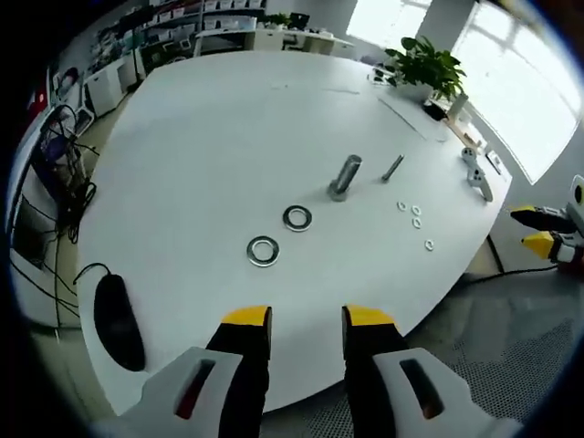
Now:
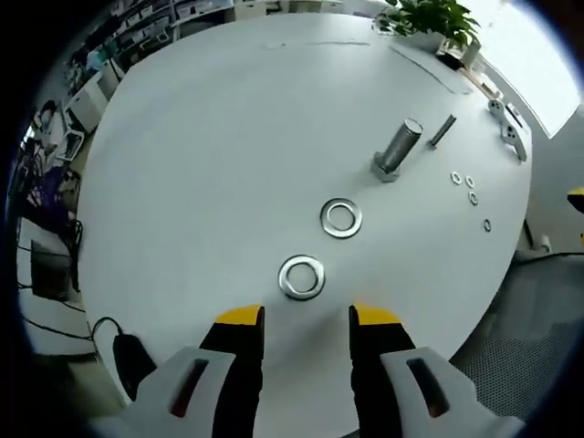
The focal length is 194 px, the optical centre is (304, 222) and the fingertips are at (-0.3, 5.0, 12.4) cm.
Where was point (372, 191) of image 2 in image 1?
[324, 205]
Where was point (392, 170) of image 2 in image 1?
[342, 192]
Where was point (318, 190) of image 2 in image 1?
[283, 197]
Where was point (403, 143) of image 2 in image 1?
[349, 173]
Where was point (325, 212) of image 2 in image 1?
[287, 213]
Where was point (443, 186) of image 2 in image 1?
[389, 210]
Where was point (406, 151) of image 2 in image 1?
[351, 178]
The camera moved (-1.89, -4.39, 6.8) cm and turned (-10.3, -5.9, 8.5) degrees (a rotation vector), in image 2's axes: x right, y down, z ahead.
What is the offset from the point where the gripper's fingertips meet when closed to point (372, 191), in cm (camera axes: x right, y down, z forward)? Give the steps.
Same point in image 1: (324, 205)
Lens distortion: too large to triangulate
Estimated depth: about 17.6 cm
Right of the camera: about 6.6 cm
Down from the camera: about -3.0 cm
Offset = (right, down, depth) - fingertips = (6.6, -3.0, 17.6) - (-0.3, 5.0, 12.4) = (6.9, -8.0, 5.2) cm
Would closing now pinch that exact spot? no
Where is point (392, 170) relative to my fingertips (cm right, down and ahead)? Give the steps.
Same point in image 1: (342, 192)
Lens distortion: too large to triangulate
Estimated depth: about 16.9 cm
Right of the camera: about 8.6 cm
Down from the camera: about -5.0 cm
Offset = (right, down, depth) - fingertips = (8.6, -5.0, 16.9) - (-0.3, 5.0, 12.4) = (8.9, -10.0, 4.5) cm
Would closing now pinch that exact spot? no
